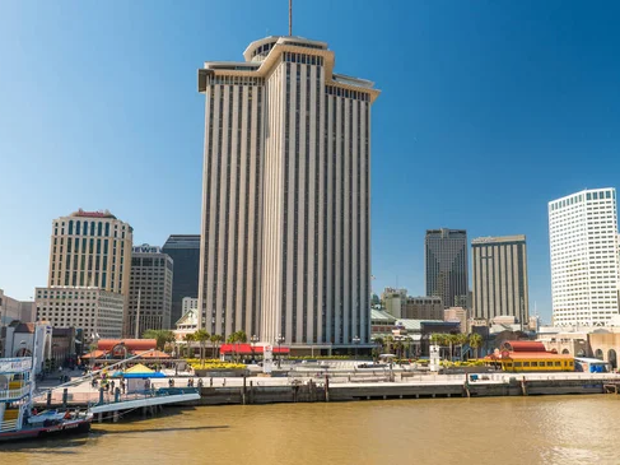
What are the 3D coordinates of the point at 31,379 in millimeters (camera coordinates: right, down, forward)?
(-28120, 14783, 59074)

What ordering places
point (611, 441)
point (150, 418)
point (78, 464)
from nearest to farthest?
1. point (78, 464)
2. point (611, 441)
3. point (150, 418)

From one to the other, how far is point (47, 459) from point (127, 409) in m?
20.1

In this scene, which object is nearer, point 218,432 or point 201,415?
point 218,432

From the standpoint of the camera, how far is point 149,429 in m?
58.7

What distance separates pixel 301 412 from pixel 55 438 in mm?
27902

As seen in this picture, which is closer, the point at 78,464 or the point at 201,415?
the point at 78,464

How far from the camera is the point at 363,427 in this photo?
60331 mm

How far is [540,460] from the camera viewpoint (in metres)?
47.1

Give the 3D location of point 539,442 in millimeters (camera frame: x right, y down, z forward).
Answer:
(21319, 19542, 53435)

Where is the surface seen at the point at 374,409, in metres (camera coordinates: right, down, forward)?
(8.22, 22.38, 73.09)

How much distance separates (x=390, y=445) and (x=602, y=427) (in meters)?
25.8

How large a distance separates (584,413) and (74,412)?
59535 millimetres

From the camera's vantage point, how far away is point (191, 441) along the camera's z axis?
52.8 meters

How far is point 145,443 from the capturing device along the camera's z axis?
51880 mm

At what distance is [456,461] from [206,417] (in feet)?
102

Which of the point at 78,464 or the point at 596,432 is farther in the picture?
the point at 596,432

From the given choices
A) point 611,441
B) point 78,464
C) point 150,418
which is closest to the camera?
point 78,464

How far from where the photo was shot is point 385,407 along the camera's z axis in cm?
7543

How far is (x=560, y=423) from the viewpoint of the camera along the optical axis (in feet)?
208

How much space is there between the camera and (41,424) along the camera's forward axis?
55769 mm

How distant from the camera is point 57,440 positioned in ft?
178

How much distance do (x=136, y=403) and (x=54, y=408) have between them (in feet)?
28.8
